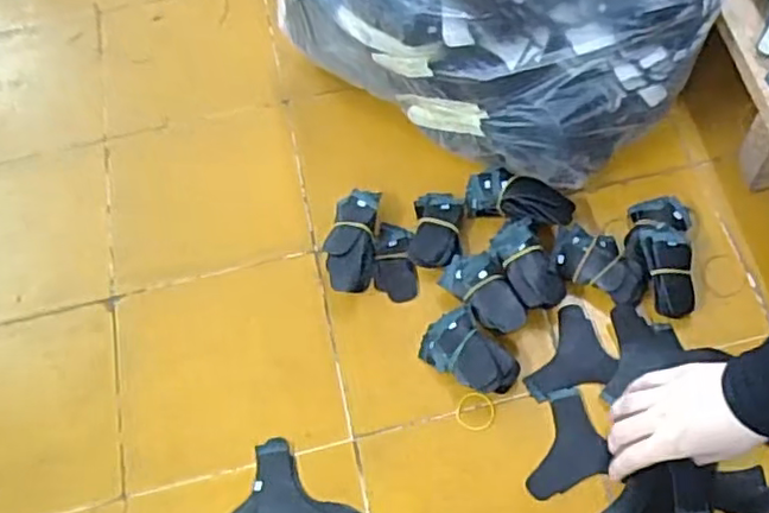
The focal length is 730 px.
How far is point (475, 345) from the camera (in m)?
0.641
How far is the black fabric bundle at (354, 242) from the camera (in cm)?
70.6
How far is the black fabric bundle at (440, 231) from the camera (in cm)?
72.1
